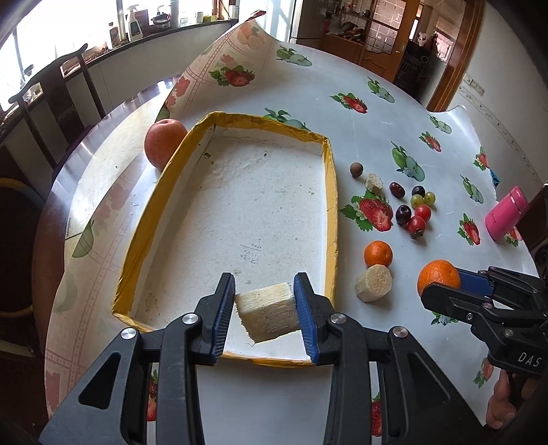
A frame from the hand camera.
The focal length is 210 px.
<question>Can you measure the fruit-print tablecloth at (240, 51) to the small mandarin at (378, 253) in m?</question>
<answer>~0.481 m</answer>
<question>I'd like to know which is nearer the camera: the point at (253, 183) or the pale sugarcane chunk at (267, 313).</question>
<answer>The pale sugarcane chunk at (267, 313)</answer>
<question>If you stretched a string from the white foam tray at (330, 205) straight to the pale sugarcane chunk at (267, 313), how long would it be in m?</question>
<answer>~0.166 m</answer>
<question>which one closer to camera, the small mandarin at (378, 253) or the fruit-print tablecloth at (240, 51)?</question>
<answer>The small mandarin</answer>
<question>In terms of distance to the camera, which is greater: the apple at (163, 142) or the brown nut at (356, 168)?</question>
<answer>The brown nut</answer>
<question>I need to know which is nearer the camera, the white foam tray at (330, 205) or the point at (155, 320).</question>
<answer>The point at (155, 320)</answer>
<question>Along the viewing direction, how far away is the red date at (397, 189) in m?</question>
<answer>~0.286 m</answer>
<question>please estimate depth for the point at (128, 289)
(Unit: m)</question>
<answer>~0.160 m</answer>
